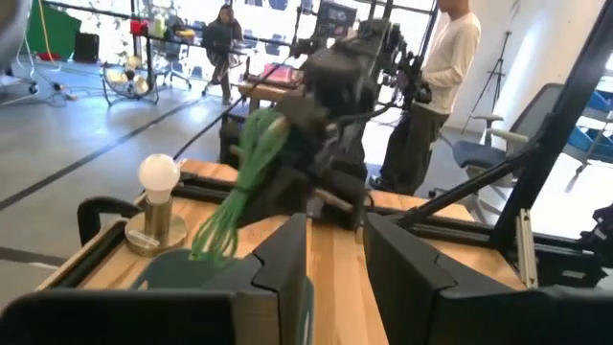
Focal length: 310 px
What's the depth of point (421, 308) in this frame?
=> ~0.2 ft
What distance is there between point (67, 278) and point (421, 308)?
=> ~1.7 ft
Say the depth of point (520, 127).
=> ~7.3 ft
